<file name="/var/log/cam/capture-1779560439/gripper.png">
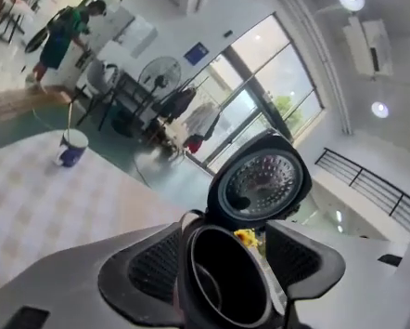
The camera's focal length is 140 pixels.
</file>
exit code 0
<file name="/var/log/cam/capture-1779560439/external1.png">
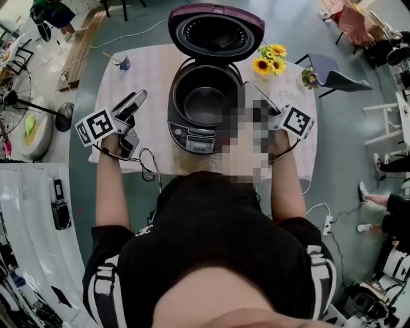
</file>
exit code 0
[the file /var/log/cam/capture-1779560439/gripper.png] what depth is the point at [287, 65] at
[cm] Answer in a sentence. Looking through the camera, the point at [287, 65] is about 293 cm away.
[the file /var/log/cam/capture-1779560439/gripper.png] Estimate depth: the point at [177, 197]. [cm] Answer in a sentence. The camera sees the point at [177, 197] at a depth of 212 cm.
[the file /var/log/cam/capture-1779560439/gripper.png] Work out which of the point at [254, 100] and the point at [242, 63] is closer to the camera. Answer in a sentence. Depth-wise, of the point at [254, 100] and the point at [242, 63], the nearer is the point at [242, 63].
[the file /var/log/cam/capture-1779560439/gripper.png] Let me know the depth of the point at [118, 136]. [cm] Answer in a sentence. The point at [118, 136] is at a depth of 199 cm.
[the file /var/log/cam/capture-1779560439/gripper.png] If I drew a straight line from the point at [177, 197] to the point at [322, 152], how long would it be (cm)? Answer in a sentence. A string stretched from the point at [177, 197] to the point at [322, 152] would measure 534 cm.
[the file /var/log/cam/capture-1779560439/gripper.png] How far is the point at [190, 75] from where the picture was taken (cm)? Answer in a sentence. Looking through the camera, the point at [190, 75] is about 255 cm away.
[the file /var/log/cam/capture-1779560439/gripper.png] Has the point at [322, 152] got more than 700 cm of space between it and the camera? No
